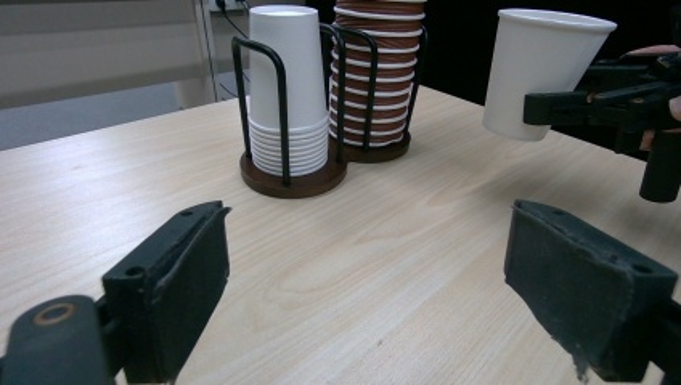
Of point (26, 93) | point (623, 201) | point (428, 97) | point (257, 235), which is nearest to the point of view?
point (257, 235)

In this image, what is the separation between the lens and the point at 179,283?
0.07 metres

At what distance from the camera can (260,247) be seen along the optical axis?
264 millimetres

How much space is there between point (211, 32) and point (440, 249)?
158.8cm

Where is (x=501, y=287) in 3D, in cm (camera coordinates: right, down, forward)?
(11.3, 6.7, 24.3)

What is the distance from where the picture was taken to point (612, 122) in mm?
239

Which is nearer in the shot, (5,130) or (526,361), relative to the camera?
(526,361)

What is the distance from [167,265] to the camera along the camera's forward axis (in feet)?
0.22

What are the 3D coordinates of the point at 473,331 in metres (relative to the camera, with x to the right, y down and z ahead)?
(0.082, 0.085, 0.214)

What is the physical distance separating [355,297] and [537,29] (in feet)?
0.74

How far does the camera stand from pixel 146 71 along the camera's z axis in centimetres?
147.5

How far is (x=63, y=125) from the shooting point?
1845 millimetres

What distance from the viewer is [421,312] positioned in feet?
0.73

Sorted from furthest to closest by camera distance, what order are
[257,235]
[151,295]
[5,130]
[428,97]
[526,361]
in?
1. [5,130]
2. [428,97]
3. [257,235]
4. [526,361]
5. [151,295]

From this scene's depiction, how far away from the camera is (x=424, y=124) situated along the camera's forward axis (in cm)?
46.8

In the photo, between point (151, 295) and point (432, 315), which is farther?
point (432, 315)

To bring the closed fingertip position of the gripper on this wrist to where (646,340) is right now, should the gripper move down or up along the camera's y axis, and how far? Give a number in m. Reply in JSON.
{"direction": "down", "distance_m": 0.019}

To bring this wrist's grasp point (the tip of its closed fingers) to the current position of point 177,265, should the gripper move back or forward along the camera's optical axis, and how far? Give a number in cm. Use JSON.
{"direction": "back", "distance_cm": 4.4}

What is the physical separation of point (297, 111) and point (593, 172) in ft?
1.09

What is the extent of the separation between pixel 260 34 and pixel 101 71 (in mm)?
1484

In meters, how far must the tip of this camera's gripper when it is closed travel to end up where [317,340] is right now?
0.12

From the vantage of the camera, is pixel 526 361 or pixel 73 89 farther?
pixel 73 89

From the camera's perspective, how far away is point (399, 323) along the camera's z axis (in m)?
0.22

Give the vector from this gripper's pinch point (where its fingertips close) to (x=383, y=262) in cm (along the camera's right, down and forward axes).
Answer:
(2.2, 4.4, 14.5)

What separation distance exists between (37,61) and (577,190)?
1695 millimetres

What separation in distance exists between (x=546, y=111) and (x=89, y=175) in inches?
15.88

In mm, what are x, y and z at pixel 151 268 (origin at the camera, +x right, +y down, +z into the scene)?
(-34, 14, 63)
